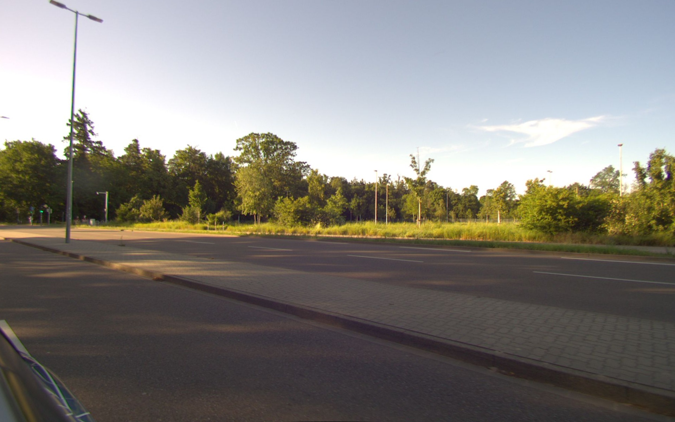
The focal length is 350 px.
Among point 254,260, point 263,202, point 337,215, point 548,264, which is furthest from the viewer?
point 263,202

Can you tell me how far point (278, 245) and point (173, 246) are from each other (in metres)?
5.39

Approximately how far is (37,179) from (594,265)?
3835 inches

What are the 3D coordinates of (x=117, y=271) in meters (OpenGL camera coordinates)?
(-5.68, -1.59, -9.27)

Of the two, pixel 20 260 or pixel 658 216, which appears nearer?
pixel 20 260

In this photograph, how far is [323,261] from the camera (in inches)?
427

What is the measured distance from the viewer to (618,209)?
58.6 ft

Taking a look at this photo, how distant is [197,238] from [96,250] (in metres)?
8.44

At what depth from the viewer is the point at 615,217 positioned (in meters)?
17.8

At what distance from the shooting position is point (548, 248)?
12316 mm

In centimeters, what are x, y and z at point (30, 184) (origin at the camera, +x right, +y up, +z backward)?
(-6345, 507, -7370)

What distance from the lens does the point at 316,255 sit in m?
12.5

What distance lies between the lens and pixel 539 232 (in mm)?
18870

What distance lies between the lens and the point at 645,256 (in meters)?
10.6

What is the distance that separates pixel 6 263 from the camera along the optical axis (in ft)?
37.7

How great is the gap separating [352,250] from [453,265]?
479 centimetres

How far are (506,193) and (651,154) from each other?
38635mm

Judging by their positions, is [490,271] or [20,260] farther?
[20,260]

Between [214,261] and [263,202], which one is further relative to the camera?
[263,202]

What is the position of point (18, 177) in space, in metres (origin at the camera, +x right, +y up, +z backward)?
(-69.51, 6.97, -77.78)

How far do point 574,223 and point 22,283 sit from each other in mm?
23120

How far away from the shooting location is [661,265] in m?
8.92

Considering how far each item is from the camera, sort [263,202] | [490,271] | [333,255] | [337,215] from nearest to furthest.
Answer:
[490,271], [333,255], [337,215], [263,202]
